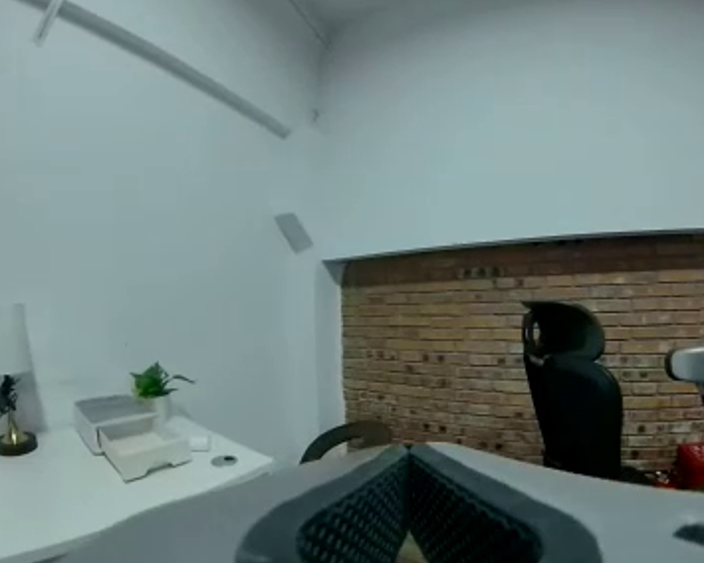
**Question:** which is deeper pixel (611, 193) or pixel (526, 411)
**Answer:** Pixel (526, 411) is further away.

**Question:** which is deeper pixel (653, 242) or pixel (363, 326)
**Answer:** Pixel (363, 326) is further away.

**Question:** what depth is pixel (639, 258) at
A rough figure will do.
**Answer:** 92 cm, roughly.

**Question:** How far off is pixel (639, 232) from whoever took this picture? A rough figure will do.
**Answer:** Depth: 85 cm.

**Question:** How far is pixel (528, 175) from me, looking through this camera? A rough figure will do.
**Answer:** Looks like 111 cm.

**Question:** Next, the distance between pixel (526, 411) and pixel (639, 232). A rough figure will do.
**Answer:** The distance is about 91 cm.

